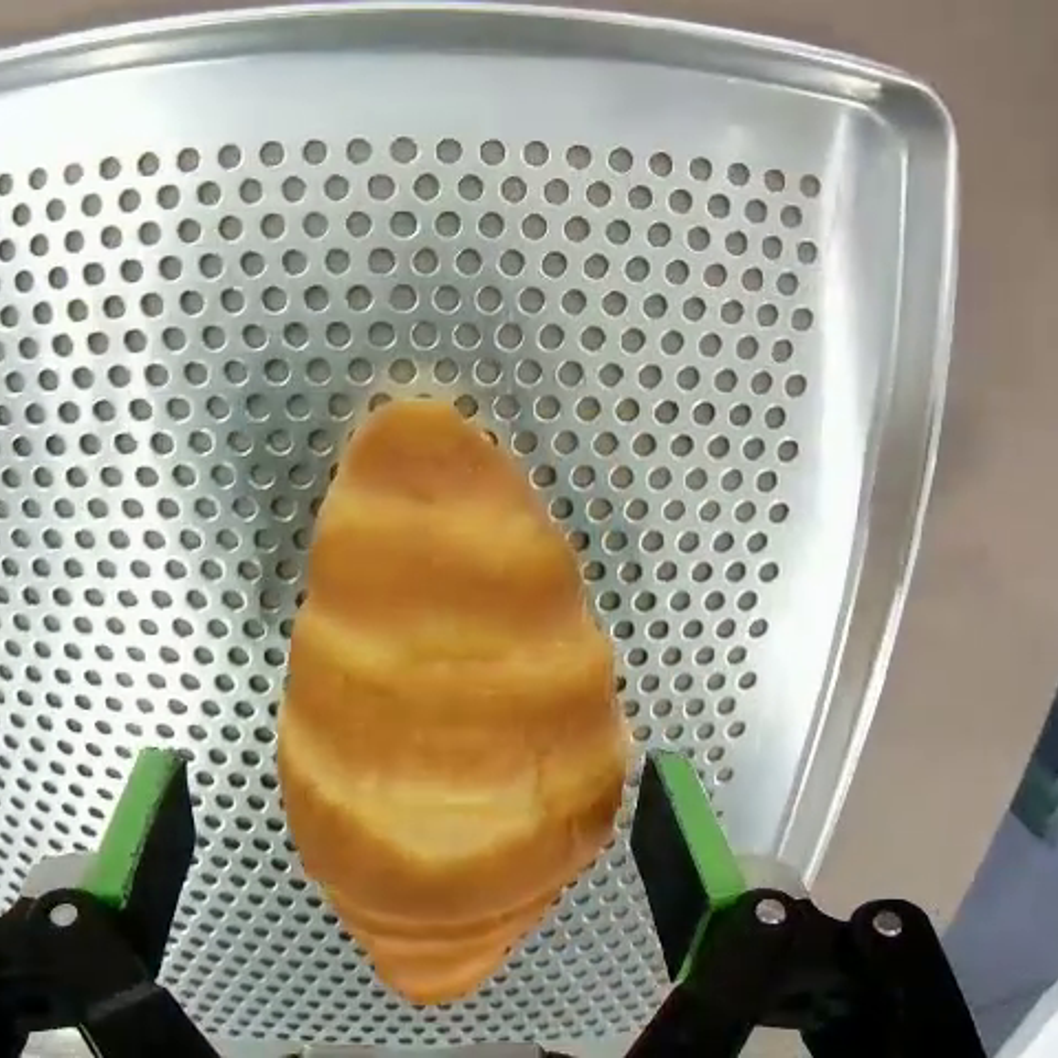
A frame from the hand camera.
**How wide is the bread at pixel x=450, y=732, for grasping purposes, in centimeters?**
About 5.9 cm across.

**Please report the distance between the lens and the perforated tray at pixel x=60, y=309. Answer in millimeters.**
It's about 147 mm away.

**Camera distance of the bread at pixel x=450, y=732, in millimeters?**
Roughly 127 mm from the viewpoint.

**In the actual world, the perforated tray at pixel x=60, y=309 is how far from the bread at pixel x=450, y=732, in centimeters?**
Roughly 11.2 cm in a straight line.

